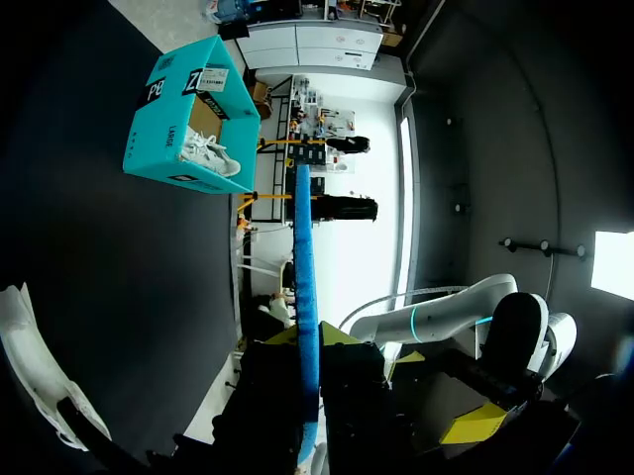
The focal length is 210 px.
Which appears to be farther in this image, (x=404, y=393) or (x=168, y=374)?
(x=404, y=393)

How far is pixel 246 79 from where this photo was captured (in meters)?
2.409

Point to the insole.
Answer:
(305,298)

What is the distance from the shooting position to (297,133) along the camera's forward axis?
263.0 cm

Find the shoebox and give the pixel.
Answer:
(169, 159)

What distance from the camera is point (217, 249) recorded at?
0.724 metres

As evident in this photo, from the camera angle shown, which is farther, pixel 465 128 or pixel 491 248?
pixel 465 128

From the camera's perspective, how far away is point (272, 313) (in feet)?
7.275

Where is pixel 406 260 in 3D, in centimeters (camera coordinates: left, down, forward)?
(-137.2, 27.0, 291.7)

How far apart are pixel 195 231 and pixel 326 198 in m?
1.879

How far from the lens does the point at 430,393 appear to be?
261.1 centimetres

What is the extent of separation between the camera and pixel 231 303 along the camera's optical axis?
861 mm

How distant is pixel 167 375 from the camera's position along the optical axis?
0.348m

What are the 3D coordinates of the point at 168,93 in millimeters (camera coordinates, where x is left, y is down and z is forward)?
(256, -262, 226)

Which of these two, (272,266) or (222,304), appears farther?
(272,266)

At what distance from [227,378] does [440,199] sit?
4.115 meters

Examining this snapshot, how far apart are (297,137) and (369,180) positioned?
1336 mm

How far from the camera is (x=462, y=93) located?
6.508ft

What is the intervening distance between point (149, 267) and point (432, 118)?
3968 millimetres
